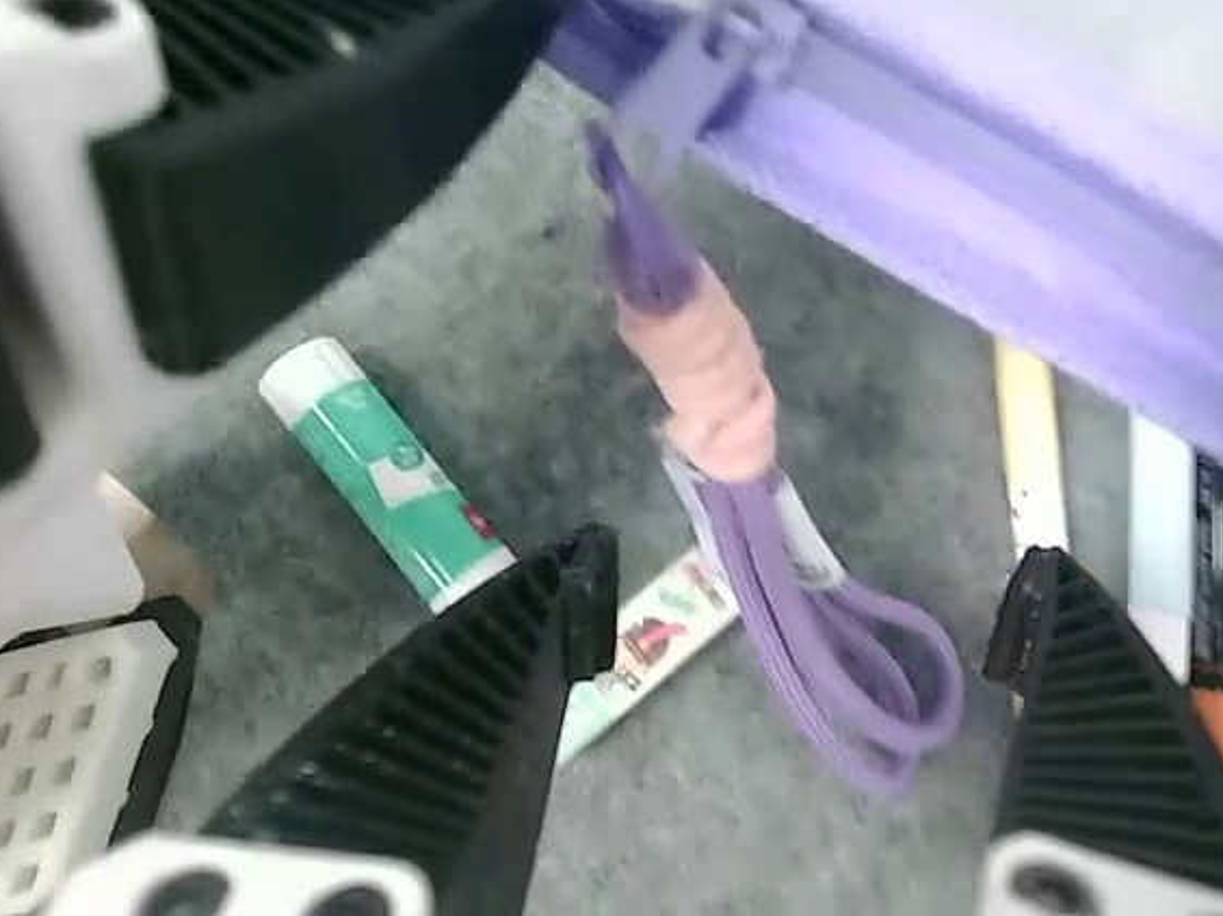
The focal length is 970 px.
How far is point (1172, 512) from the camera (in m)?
0.213
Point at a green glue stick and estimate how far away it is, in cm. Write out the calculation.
Position in the image: (440, 542)
Endpoints: (347, 499), (419, 441)
Apparent size = √((419 − 347)² + (499 − 441)²) = 92 px
Physical size ≈ 1.9 cm
Distance from the camera = focal length × physical size / apparent size = 970 × 1.9 / 92 = 20.0 cm
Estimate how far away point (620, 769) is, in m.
0.210
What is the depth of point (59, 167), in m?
0.063
